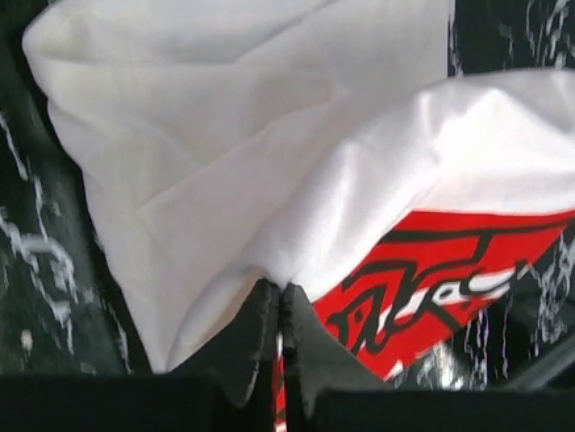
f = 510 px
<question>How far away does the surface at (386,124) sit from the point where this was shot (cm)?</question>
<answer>21.3 cm.</answer>
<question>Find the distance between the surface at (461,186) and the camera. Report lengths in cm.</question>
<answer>24.7 cm.</answer>
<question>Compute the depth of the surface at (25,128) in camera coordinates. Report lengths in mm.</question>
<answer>227 mm.</answer>
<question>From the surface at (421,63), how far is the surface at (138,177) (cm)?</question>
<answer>19.5 cm.</answer>
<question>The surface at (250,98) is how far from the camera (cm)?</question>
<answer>27.6 cm.</answer>
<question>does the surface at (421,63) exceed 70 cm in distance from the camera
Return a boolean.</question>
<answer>False</answer>
